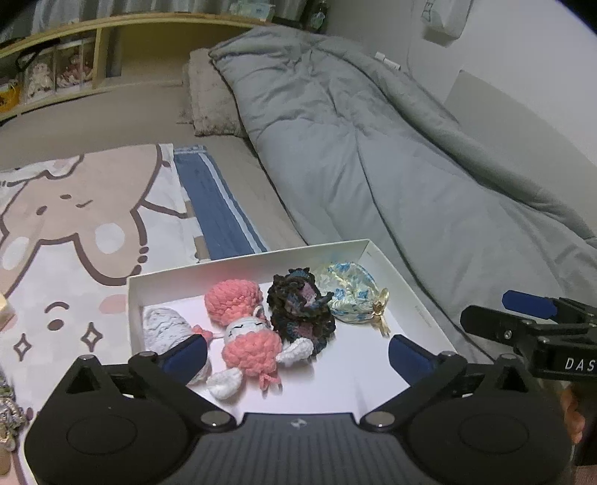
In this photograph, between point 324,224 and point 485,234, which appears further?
point 324,224

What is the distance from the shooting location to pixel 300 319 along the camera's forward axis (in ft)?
0.89

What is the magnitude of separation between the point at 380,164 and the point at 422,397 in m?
0.42

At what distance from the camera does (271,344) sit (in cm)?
23.9

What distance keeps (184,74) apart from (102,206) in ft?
2.41

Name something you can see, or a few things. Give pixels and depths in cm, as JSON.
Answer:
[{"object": "grey duvet", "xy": [392, 149], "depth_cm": 43.5}, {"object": "white box", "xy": [410, 295], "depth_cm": 33.5}, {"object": "folded blue cloth", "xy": [216, 205], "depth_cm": 42.0}, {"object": "cartoon bear blanket", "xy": [75, 231], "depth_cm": 30.5}, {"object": "blue floral pouch", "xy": [351, 291], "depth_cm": 32.9}]

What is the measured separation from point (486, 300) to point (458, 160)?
422 millimetres

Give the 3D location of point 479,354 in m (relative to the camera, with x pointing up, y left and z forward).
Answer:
(-0.097, -0.213, 0.270)

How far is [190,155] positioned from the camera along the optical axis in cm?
50.1

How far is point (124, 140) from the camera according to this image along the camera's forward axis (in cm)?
51.5

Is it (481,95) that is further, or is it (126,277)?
(481,95)

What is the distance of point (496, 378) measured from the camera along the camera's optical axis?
67 millimetres

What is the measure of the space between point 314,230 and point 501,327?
338 mm

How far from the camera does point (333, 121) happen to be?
534 mm

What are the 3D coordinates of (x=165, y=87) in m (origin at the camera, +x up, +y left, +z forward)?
(0.684, 0.490, 0.768)

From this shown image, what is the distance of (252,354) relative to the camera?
9.01 inches

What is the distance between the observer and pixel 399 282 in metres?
0.35

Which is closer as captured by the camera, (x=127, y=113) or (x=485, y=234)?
(x=485, y=234)
